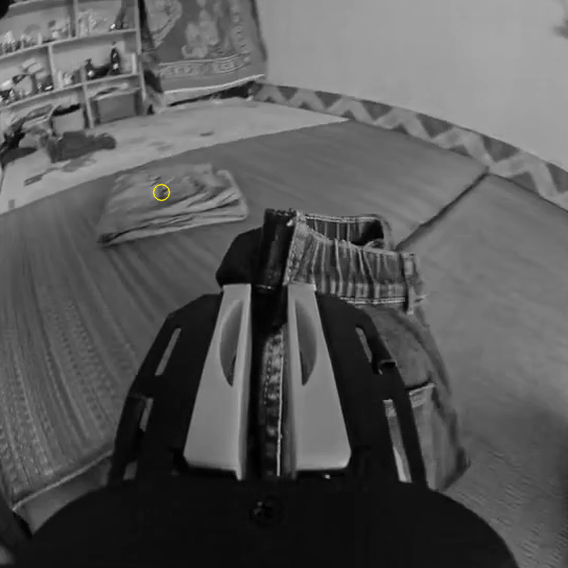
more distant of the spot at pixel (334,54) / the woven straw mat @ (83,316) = The spot at pixel (334,54).
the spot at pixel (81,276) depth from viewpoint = 57.9 cm.
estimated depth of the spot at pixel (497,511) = 29.2 cm.
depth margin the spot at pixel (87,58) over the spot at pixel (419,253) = 93.9 cm.
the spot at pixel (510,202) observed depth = 111.3 cm.
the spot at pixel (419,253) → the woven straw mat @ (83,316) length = 81.9 cm.
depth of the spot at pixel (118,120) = 205.8 cm.
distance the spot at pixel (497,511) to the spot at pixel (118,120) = 298.4 cm.
